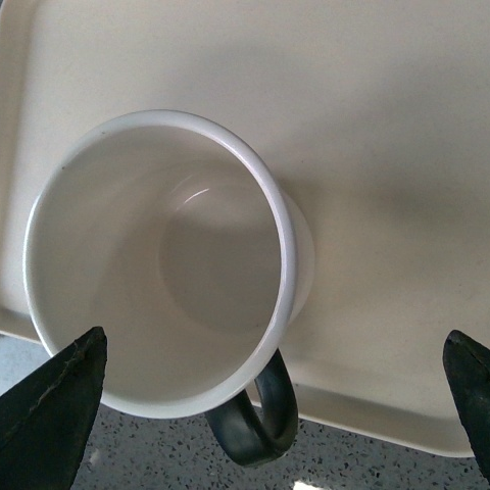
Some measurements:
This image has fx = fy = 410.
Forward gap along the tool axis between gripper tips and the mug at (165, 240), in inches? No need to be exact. 4
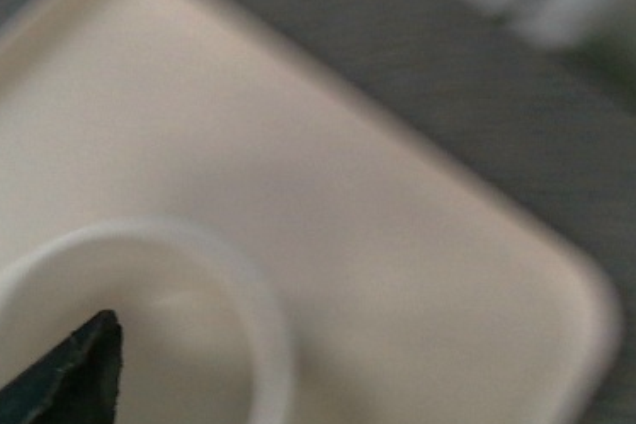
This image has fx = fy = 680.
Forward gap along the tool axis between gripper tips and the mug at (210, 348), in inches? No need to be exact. 5
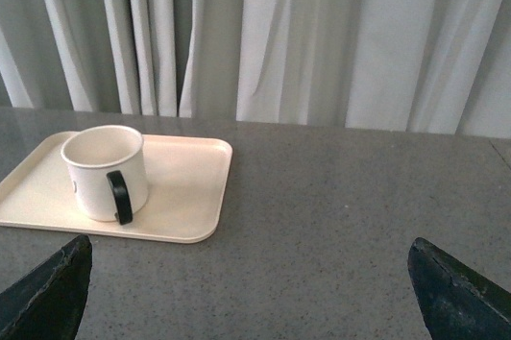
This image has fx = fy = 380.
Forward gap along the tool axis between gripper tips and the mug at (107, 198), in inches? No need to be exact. 11
